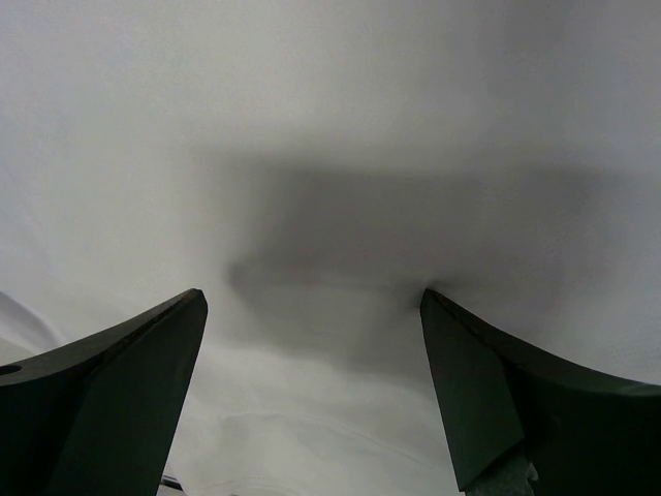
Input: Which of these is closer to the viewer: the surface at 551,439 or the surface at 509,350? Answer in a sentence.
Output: Pretty sure it's the surface at 551,439.
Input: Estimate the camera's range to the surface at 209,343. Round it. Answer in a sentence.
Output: It's about 20 cm away.
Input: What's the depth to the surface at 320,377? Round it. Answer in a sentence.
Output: That's 19 cm.
